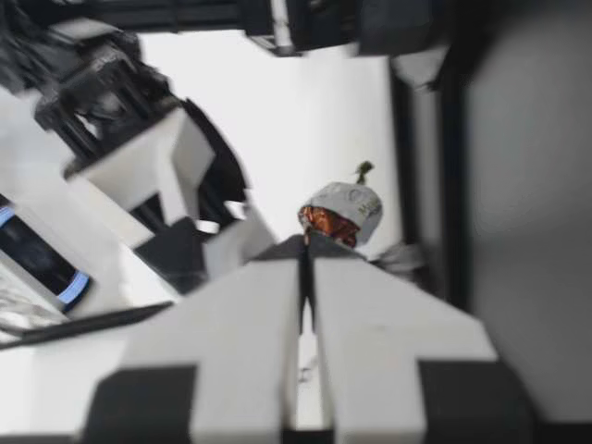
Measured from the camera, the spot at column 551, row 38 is 41.2 centimeters away.
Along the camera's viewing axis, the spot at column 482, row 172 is 56.7 centimeters out.
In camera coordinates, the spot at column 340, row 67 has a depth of 95.1 centimeters.
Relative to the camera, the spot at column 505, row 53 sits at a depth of 47.8 centimeters.
